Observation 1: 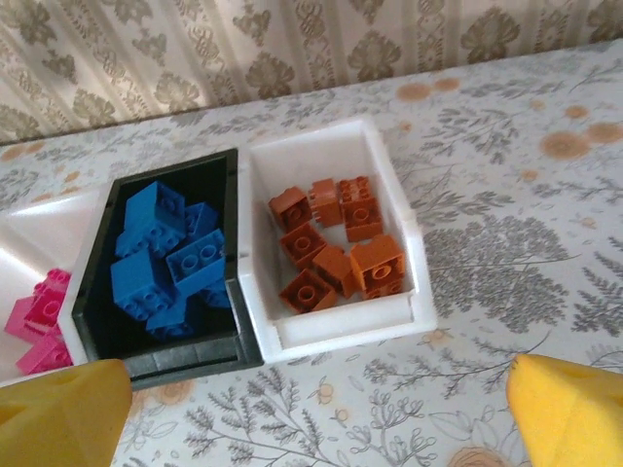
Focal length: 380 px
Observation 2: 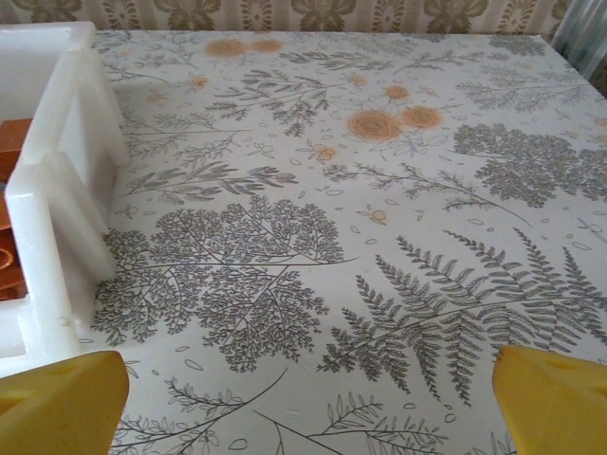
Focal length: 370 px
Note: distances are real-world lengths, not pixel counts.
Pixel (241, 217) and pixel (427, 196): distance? 118mm
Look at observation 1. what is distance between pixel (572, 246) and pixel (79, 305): 371mm
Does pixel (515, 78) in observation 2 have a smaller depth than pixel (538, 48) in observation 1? Yes
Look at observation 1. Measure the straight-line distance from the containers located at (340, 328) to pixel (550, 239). 190mm
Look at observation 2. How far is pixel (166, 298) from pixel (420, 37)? 371mm
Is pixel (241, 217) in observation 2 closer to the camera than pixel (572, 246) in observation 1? Yes
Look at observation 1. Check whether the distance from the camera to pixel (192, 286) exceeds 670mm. No
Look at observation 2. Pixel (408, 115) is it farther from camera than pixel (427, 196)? Yes
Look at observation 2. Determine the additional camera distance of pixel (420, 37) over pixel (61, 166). 250mm
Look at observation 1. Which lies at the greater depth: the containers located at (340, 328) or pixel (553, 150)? Pixel (553, 150)
